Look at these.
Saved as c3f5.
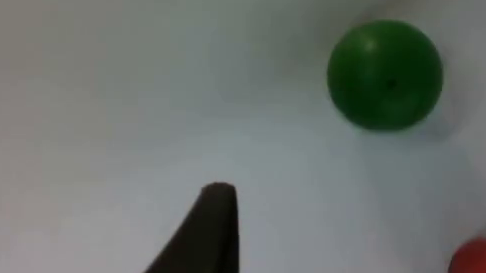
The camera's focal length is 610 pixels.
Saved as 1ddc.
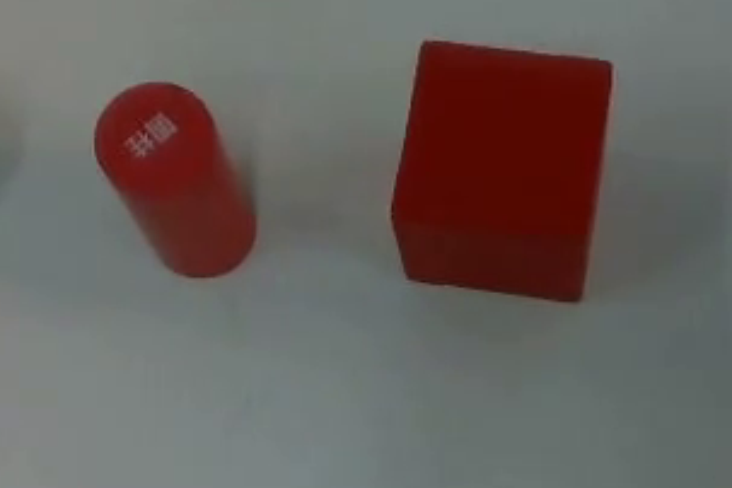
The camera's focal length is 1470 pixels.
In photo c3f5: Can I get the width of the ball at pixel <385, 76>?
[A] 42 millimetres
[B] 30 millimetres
A
